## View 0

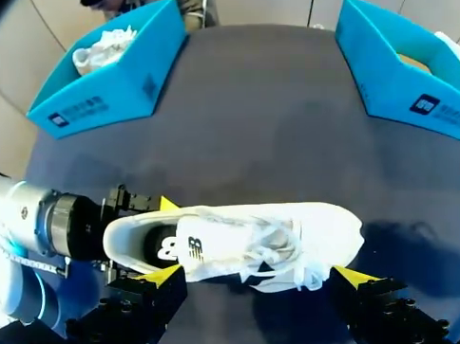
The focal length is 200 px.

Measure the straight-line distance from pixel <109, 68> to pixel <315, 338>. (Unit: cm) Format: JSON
{"value_cm": 49.7}
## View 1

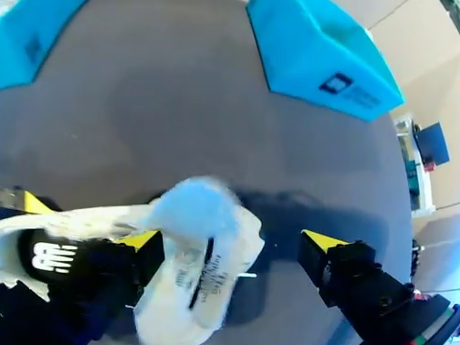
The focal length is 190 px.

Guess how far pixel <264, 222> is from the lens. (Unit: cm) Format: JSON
{"value_cm": 24.8}
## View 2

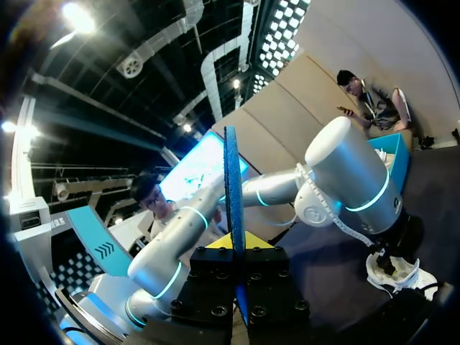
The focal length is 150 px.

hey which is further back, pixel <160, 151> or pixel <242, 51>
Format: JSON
{"value": "pixel <160, 151>"}
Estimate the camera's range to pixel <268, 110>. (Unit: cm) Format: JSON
{"value_cm": 220.1}
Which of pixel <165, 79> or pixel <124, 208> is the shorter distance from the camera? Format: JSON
{"value": "pixel <165, 79>"}
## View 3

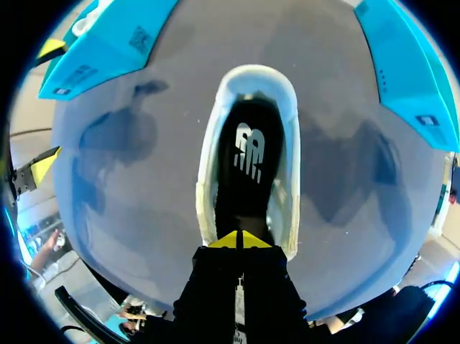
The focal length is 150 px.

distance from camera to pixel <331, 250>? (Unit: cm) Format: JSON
{"value_cm": 21.8}
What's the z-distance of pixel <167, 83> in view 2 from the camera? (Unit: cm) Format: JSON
{"value_cm": 370.1}
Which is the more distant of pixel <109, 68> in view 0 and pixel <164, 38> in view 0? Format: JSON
{"value": "pixel <164, 38> in view 0"}
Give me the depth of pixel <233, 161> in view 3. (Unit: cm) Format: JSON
{"value_cm": 14.2}
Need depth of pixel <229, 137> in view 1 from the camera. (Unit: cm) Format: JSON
{"value_cm": 25.5}
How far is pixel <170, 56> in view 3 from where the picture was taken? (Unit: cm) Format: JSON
{"value_cm": 16.1}
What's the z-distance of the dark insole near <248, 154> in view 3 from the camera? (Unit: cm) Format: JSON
{"value_cm": 14.1}
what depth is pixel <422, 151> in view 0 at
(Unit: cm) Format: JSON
{"value_cm": 25.7}
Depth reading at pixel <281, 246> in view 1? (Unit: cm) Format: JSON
{"value_cm": 24.9}
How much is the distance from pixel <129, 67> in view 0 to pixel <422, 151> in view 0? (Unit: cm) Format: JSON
{"value_cm": 55.2}
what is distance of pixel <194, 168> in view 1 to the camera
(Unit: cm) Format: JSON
{"value_cm": 22.8}
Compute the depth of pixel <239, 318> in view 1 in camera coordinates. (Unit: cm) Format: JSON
{"value_cm": 20.4}
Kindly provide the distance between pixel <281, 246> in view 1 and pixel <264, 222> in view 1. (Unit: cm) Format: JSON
{"value_cm": 4.5}
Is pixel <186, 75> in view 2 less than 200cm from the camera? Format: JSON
{"value": false}
